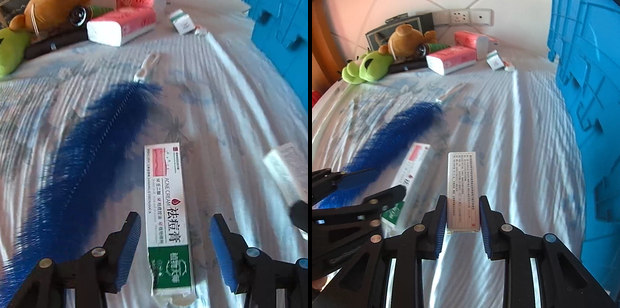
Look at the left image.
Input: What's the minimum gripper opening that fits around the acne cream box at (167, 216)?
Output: 3.2 cm
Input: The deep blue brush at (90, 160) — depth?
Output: 16.6 cm
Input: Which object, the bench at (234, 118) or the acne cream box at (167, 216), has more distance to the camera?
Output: the bench
